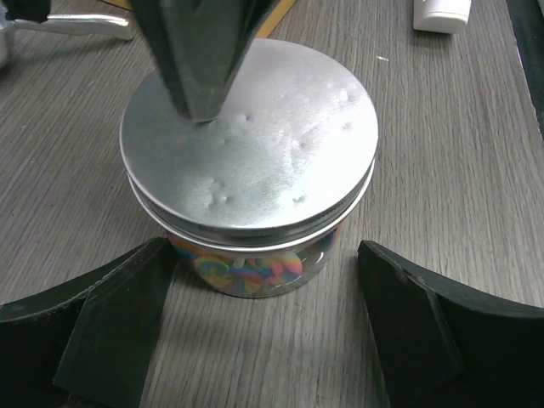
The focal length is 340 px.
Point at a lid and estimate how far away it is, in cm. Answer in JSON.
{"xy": [265, 174], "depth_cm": 9.5}
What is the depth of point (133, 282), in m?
0.106
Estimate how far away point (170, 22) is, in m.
0.066
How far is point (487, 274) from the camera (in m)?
0.154
